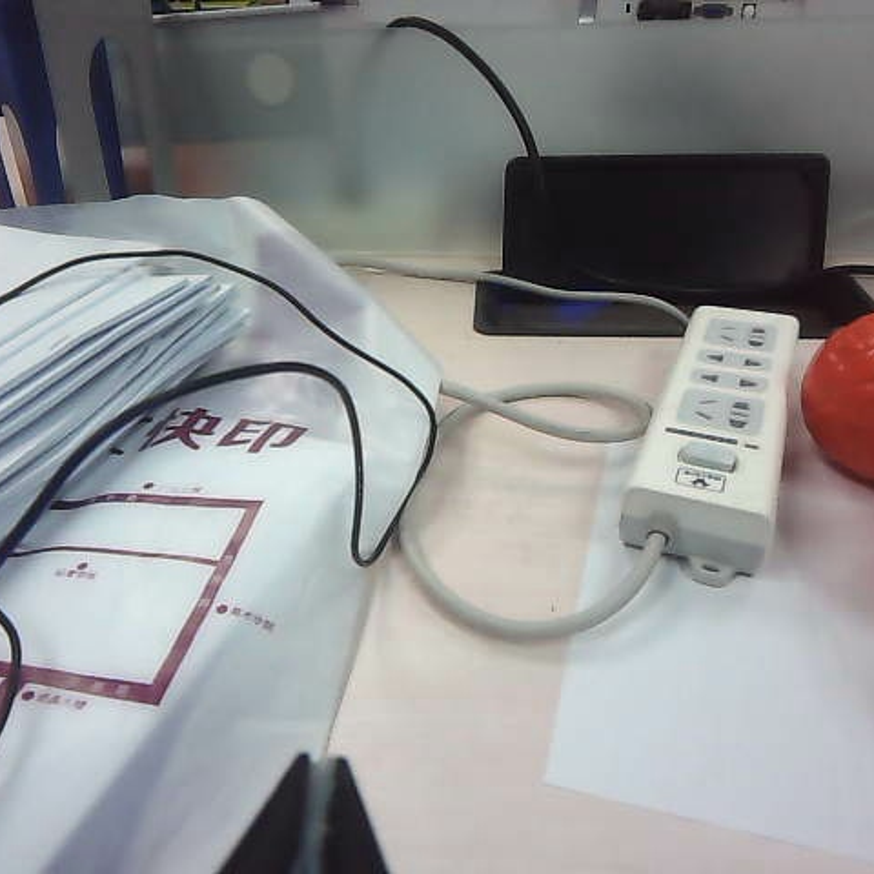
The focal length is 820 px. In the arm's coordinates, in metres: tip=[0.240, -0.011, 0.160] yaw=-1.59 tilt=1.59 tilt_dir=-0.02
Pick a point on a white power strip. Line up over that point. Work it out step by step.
White power strip: at (714, 430)
Going straight down, the gripper lands: below the picture
Error right in the picture ~ 0.136 m
Error up in the picture ~ 0.256 m
Picture right, in the arm's axes = (cos(yaw), sin(yaw)) = (cos(-1.59), sin(-1.59)) = (-0.019, -1.000)
Picture up, in the arm's axes = (-sin(yaw), cos(yaw)) = (1.000, -0.019)
Move = error right * picture right + error up * picture up = 0.136 * (-0.019, -1.000) + 0.256 * (1.000, -0.019) = (0.253, -0.141) m
Goal = tip + move = (0.240, -0.011) + (0.253, -0.141) = (0.493, -0.152) m
Length of the move = sqrt(0.253**2 + (-0.141)**2) = 0.290 m
Lined up already (within 0.02 m)? 0.290 >= 0.02, so no
